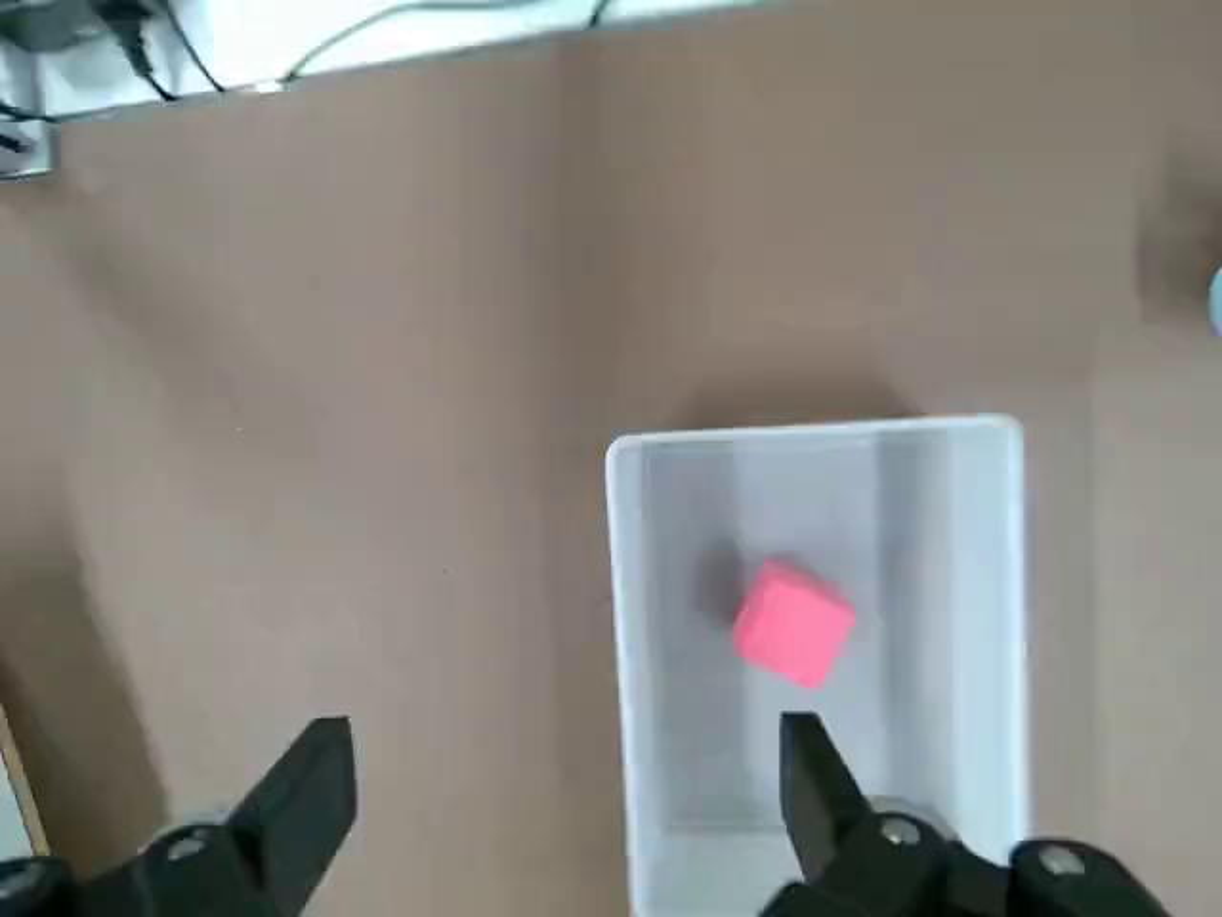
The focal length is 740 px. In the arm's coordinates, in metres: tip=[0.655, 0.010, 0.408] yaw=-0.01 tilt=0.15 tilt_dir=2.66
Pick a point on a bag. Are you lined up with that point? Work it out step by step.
Bag: at (791, 621)
Going straight down, the gripper lands at: (675, 509)
Gap right in the picture ≈ 0.078 m
Gap up in the picture ≈ -0.066 m
Picture right, in the arm's axes = (cos(yaw), sin(yaw)) = (cos(-0.01), sin(-0.01)) = (1.000, -0.010)
Picture up, in the arm's axes = (-sin(yaw), cos(yaw)) = (0.010, 1.000)
Move = gap right × picture right + gap up × picture up = 0.078 × (1.000, -0.010) + (-0.066) × (0.010, 1.000) = (0.077, -0.067) m
New position = tip + move = (0.655, 0.010) + (0.077, -0.067) = (0.732, -0.057) m
Length of the move = √(0.077² + (-0.067)²) = 0.102 m
Lined up (within 0.02 m)? 0.102 ≥ 0.02, so no
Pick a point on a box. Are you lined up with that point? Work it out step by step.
Box: at (631, 574)
Going straight down, the gripper lands at: (675, 509)
Gap right in the picture ≈ -0.026 m
Gap up in the picture ≈ -0.034 m
Picture right, in the arm's axes = (cos(yaw), sin(yaw)) = (cos(-0.01), sin(-0.01)) = (1.000, -0.010)
Picture up, in the arm's axes = (-sin(yaw), cos(yaw)) = (0.010, 1.000)
Move = gap right × picture right + gap up × picture up = -0.026 × (1.000, -0.010) + (-0.034) × (0.010, 1.000) = (-0.026, -0.034) m
New position = tip + move = (0.655, 0.010) + (-0.026, -0.034) = (0.629, -0.024) m
Length of the move = √((-0.026)² + (-0.034)²) = 0.043 m
Lined up (within 0.02 m)? 0.043 ≥ 0.02, so no
